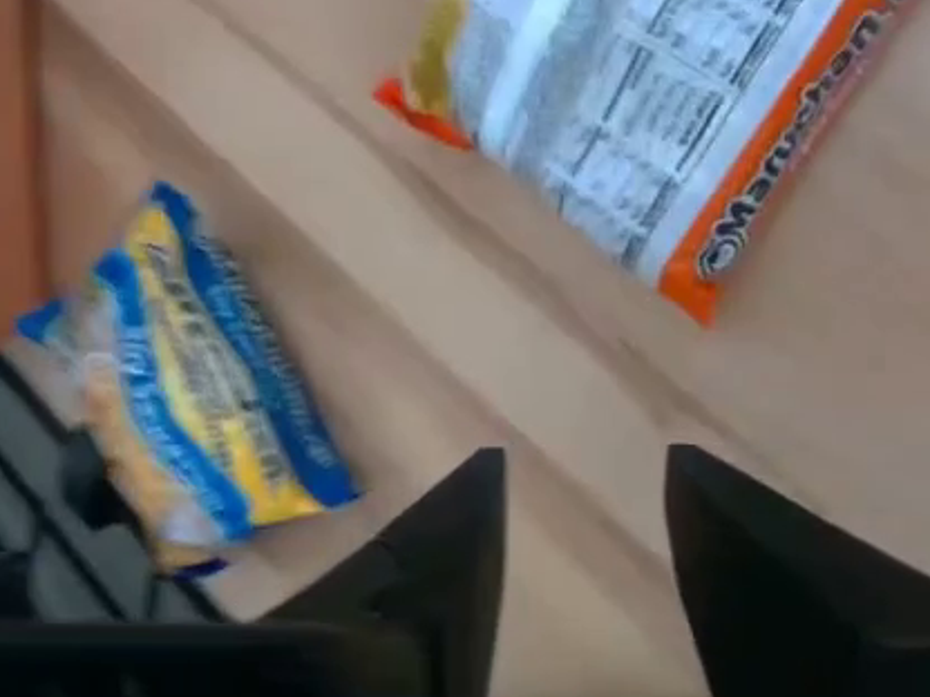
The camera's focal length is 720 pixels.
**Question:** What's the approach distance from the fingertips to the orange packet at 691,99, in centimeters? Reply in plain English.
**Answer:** In the pointing direction, the distance still to close between the jaws and the orange packet at 691,99 is 7.2 centimeters.

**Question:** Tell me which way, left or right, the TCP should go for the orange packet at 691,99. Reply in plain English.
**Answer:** Compared with the jaws, the orange packet at 691,99 is off to the right.

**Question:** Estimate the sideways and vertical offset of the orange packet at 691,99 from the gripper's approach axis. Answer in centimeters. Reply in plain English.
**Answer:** Aligning the claw with the orange packet at 691,99 in gripper coordinates takes 2.9 centimeters right and 5.2 centimeters up.

